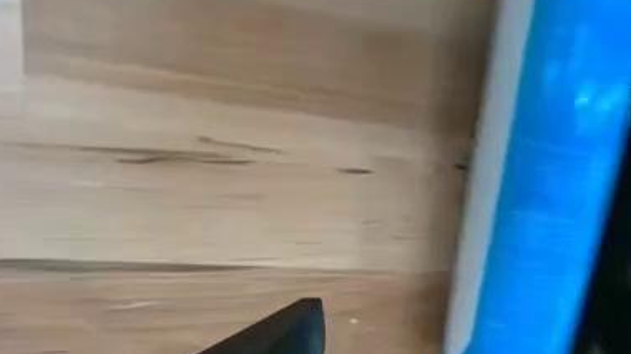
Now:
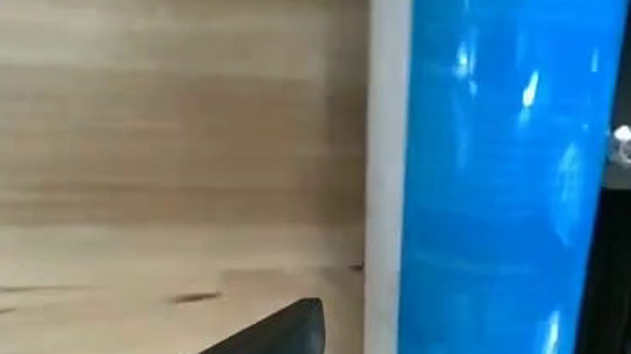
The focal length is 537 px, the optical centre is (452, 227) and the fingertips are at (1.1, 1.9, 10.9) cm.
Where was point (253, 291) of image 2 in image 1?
[393, 173]
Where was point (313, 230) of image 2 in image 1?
[432, 136]
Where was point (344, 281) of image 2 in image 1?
[449, 174]
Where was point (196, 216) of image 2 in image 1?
[366, 116]
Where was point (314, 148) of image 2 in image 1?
[438, 79]
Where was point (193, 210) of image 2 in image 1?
[364, 112]
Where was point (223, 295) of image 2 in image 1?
[375, 172]
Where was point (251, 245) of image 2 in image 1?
[395, 140]
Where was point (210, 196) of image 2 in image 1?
[375, 104]
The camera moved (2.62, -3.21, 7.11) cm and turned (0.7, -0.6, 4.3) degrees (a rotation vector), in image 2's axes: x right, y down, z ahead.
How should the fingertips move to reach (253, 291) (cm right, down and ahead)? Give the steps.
Same point in image 1: (393, 173)
Lens distortion: small
Corrected for the turn = (393, 173) rotated by (-0.7, 0.6, -4.3) degrees = (395, 184)
Disparity in x = 395 - 253 = 142 px
Pixels from centre = 395 - 452 = -57 px
Depth = (focal length * move right - pixels from centre * move ahead) / disparity = (537 * 2.62 - (-57) * 7.11) / 142 = (1406.94 - (-405.27)) / 142 = 1812.21 / 142 = 12.8 cm
Right of the camera = (x - centre x) * depth / focal length = (253 - 452) * 12.8 / 537 = -4.7 cm
Down from the camera = (y - centre y) * depth / focal length = (291 - 227) * 12.8 / 537 = 1.5 cm
From the fingertips = (right, down, depth) - fingertips = (-4.7, 1.5, 12.8) - (1.1, 1.9, 10.9) = (-5.8, -0.4, 1.9) cm
Between the fingers? no
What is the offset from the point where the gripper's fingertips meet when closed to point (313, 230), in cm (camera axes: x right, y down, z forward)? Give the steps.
Same point in image 1: (432, 136)
Lens distortion: small
Corrected for the turn = (432, 136) rotated by (-0.7, 0.6, -4.3) degrees = (431, 144)
Disparity in x = 431 - 313 = 118 px
Pixels from centre = 431 - 452 = -21 px
Depth = (focal length * move right - pixels from centre * move ahead) / disparity = (537 * 2.62 - (-21) * 7.11) / 118 = (1406.94 - (-149.31)) / 118 = 1556.25 / 118 = 13.2 cm
Right of the camera = (x - centre x) * depth / focal length = (313 - 452) * 13.2 / 537 = -3.4 cm
Down from the camera = (y - centre y) * depth / focal length = (230 - 227) * 13.2 / 537 = 0.1 cm
From the fingertips = (right, down, depth) - fingertips = (-3.4, 0.1, 13.2) - (1.1, 1.9, 10.9) = (-4.5, -1.8, 2.3) cm
Between the fingers? no
